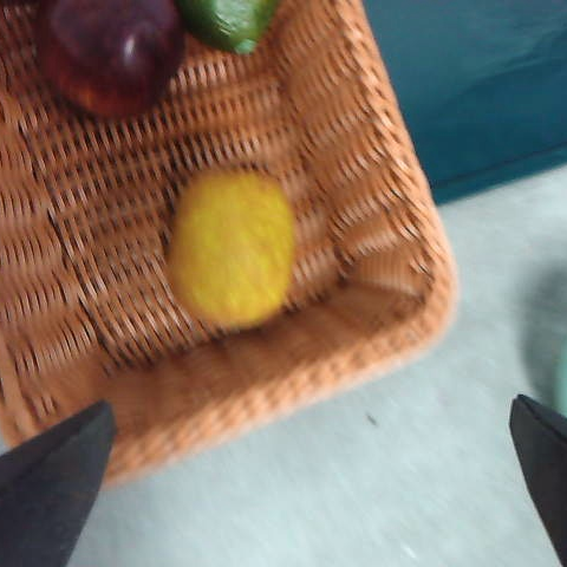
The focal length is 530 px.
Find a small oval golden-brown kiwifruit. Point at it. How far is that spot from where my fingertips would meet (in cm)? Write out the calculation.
Where the fingertips would meet: at (319, 413), depth: about 12.3 cm
Small oval golden-brown kiwifruit: at (233, 248), depth: about 23.1 cm
Ahead = object depth - fingertip depth = 23.1 - 12.3 = 10.8 cm
Right of the fingertips: about -3.6 cm
Down from the fingertips: about -4.5 cm
Total distance = sqrt(ahead^2 + right^2 + down^2) = sqrt(10.8^2 + (-3.6)^2 + (-4.5)^2) = 12.2 cm
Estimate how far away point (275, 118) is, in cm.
28.6
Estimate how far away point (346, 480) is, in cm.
29.1
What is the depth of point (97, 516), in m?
0.263
